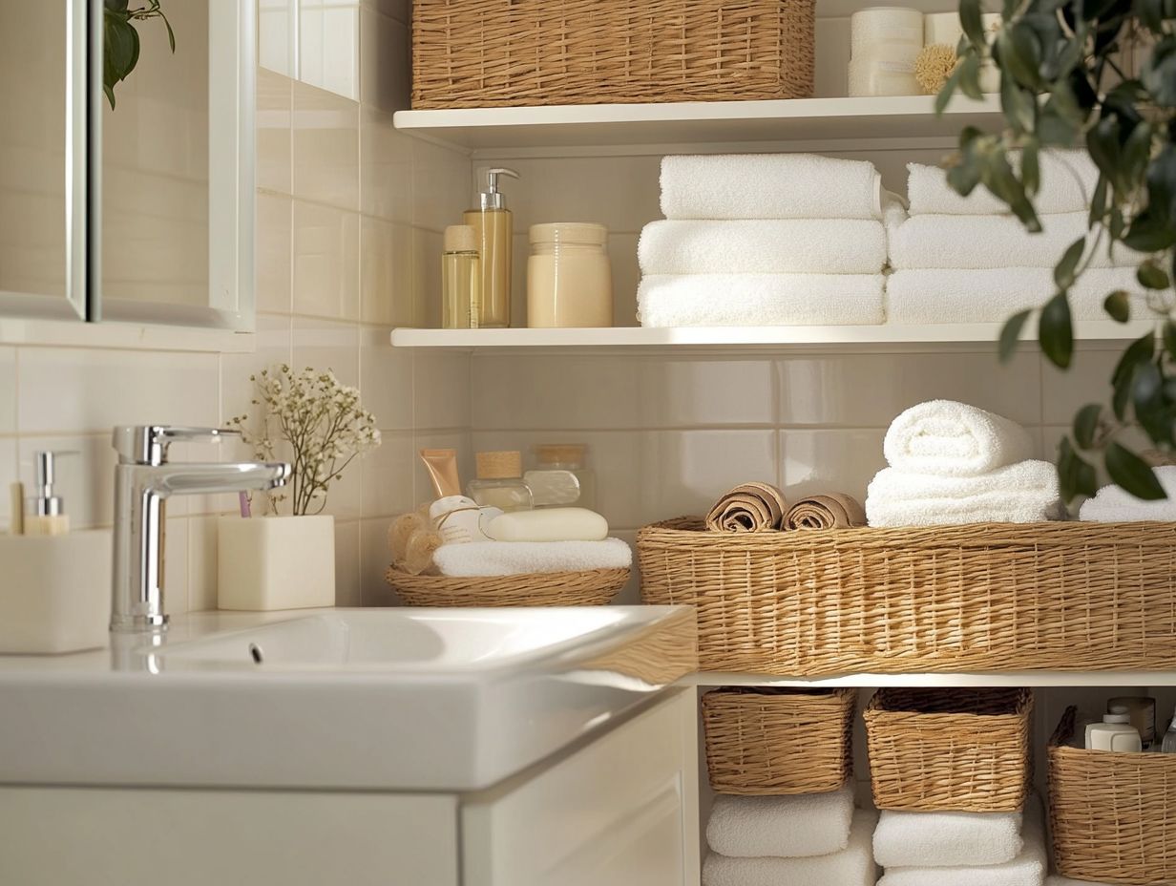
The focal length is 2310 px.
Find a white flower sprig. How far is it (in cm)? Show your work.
Location: (307, 431)
Opposite edges: (283, 364), (325, 504)
Apparent size = √((325 − 283)² + (504 − 364)²) = 146 px
Real size ≈ 15.1 cm
Distance = focal length × real size ÷ apparent size = 2310 × 15.1 ÷ 146 = 238.9 cm
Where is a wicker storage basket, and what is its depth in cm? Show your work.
Location: (510, 587)
Opposite edges: (394, 587), (627, 580)
Apparent size = √((627 − 394)² + (587 − 580)²) = 233 px
Real size ≈ 25.0 cm
Distance = focal length × real size ÷ apparent size = 2310 × 25.0 ÷ 233 = 247.9 cm
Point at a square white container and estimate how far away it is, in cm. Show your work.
Location: (275, 562)
Opposite edges: (217, 566), (334, 559)
Apparent size = √((334 − 217)² + (566 − 559)²) = 117 px
Real size ≈ 11.7 cm
Distance = focal length × real size ÷ apparent size = 2310 × 11.7 ÷ 117 = 231.0 cm
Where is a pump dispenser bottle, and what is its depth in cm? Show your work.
Location: (494, 251)
Opposite edges: (493, 168), (494, 328)
Apparent size = √((494 − 493)² + (328 − 168)²) = 160 px
Real size ≈ 18.6 cm
Distance = focal length × real size ÷ apparent size = 2310 × 18.6 ÷ 160 = 268.5 cm
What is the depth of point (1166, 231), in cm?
143.4
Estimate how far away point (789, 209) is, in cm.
259.4
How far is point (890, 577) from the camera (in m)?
2.53
